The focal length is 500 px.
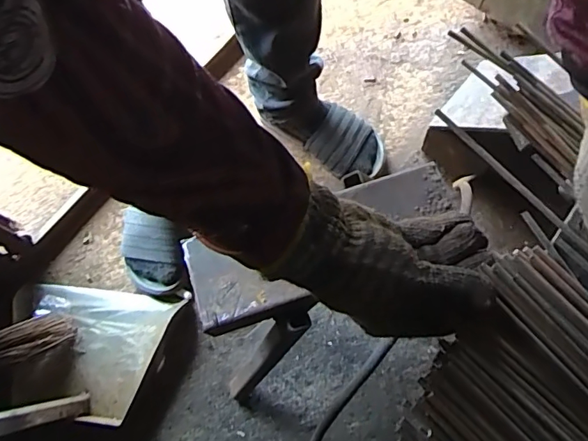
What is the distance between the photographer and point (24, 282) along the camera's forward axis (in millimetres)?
783

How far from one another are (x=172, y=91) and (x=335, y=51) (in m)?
0.726

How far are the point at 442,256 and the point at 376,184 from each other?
6.22 inches

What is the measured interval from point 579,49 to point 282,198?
186 millimetres

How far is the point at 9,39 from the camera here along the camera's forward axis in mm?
221

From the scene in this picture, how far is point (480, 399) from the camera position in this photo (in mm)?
336

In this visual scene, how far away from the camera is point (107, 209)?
0.843 metres

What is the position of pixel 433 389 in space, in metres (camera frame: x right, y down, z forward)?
(0.095, 0.115, 0.338)

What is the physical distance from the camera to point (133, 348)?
0.768m

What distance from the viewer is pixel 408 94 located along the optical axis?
2.942ft

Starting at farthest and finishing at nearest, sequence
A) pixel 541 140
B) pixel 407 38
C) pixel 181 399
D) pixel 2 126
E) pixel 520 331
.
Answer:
1. pixel 407 38
2. pixel 181 399
3. pixel 541 140
4. pixel 520 331
5. pixel 2 126

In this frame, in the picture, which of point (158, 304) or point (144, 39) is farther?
point (158, 304)

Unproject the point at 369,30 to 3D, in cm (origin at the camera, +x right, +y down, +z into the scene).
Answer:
(14.3, -36.0, 94.9)

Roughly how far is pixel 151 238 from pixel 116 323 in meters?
0.140

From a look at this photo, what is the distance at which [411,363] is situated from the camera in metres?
0.753

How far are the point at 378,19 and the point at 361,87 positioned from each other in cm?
15.8

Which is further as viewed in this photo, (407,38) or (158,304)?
(407,38)

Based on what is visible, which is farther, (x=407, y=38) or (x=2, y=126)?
(x=407, y=38)

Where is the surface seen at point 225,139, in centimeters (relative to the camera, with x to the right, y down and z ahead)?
(-3.9, -4.6, 28.8)

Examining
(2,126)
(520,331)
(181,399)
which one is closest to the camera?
(2,126)

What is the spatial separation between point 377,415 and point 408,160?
1.369ft

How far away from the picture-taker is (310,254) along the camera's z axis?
329mm

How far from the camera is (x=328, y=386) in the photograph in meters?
0.751
